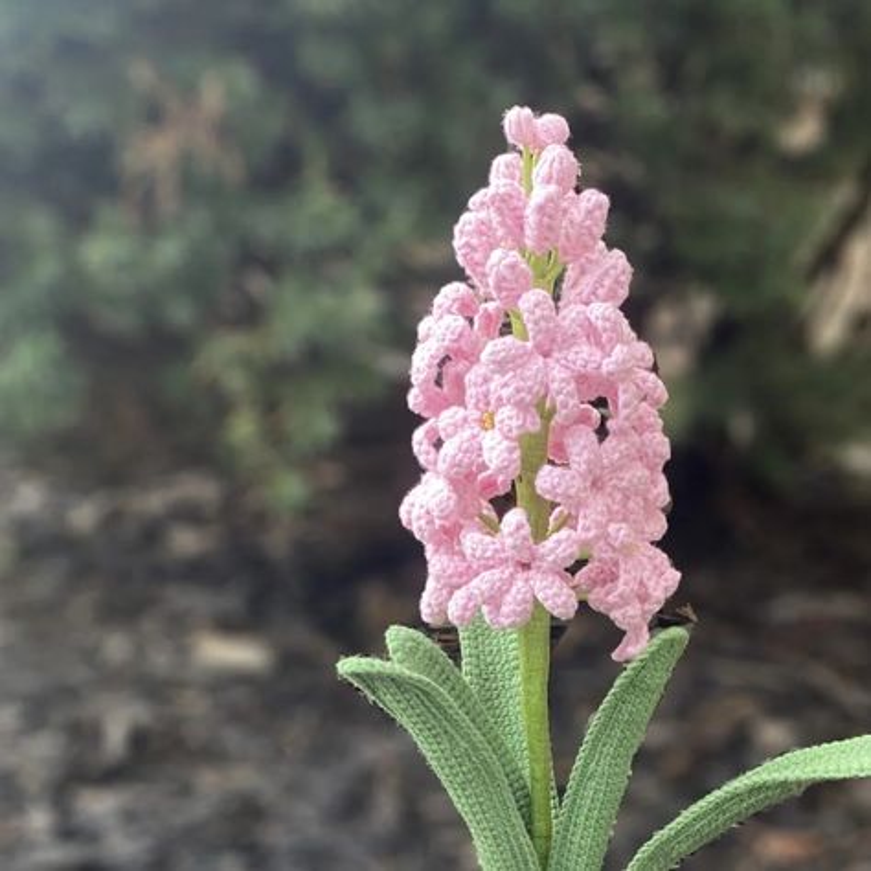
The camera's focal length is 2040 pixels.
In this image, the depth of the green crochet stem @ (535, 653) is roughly 478 millimeters.
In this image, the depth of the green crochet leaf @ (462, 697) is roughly 490 millimeters.
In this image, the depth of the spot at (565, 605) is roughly 453 millimeters.
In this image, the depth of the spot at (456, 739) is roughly 470 millimeters.
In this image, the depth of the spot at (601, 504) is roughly 455 millimeters.
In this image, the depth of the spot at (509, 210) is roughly 458 millimeters.
